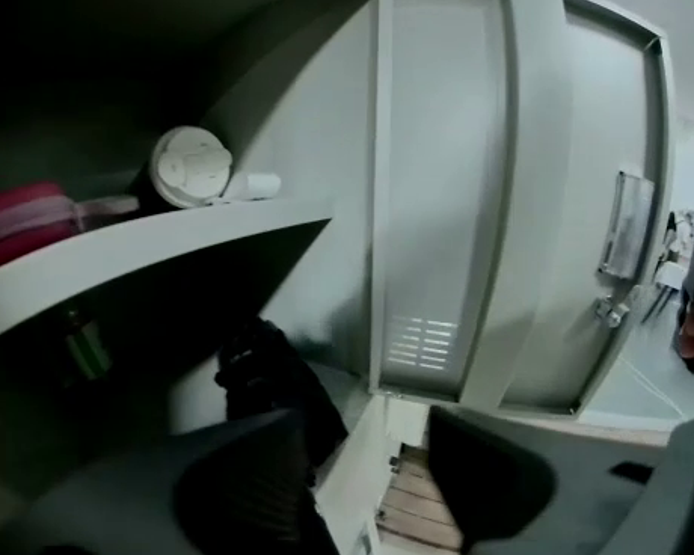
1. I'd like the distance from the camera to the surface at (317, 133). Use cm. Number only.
19.7
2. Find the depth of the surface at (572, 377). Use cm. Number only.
16.3
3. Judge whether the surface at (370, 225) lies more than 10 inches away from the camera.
No.
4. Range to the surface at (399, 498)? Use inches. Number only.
27.6
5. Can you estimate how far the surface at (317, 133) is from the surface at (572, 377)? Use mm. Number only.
364
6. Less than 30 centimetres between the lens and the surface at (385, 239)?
Yes.
